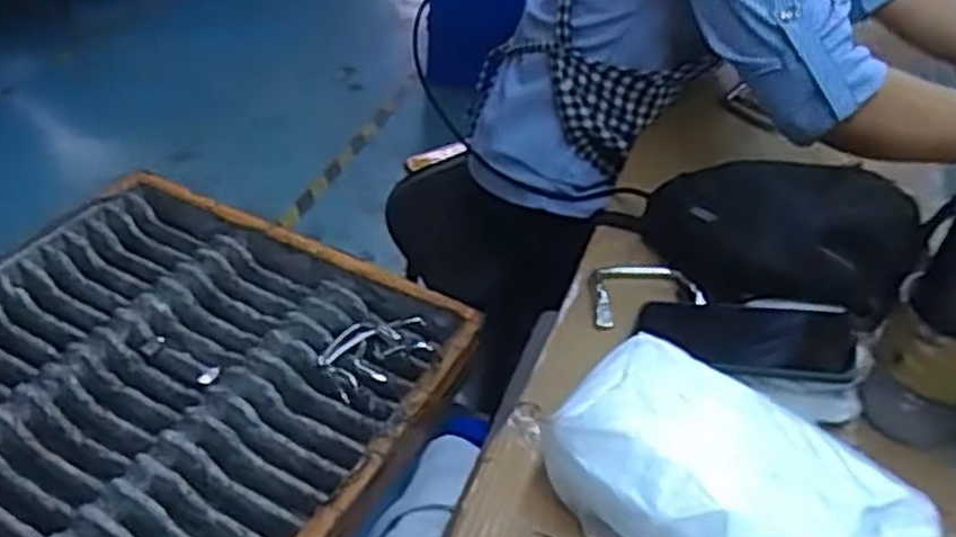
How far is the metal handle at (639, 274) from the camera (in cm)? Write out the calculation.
Edge pixels: (592, 321), (702, 291)
Real span ≈ 10.0 cm
Apparent span = sqrt((702 - 592)^2 + (321 - 291)^2) = 114 px
Focal length ≈ 840 px
Distance from the camera = focal length * real span / apparent span = 840 * 10.0 / 114 = 73.7 cm
